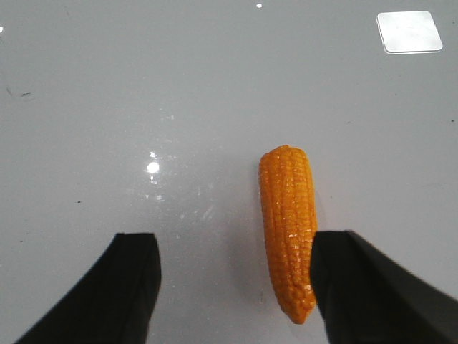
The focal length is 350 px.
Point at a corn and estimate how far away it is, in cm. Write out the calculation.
Position in the image: (285, 172)
Edge pixels: (282, 146), (301, 323)
Size in pixels = √((301 − 282)² + (323 − 146)²) = 178 px
Physical size ≈ 13.4 cm
Distance = focal length × physical size ÷ size in pixels = 350 × 13.4 ÷ 178 = 26.3 cm
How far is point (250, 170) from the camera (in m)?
0.334
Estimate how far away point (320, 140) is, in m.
0.346
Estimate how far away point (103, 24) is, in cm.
44.6
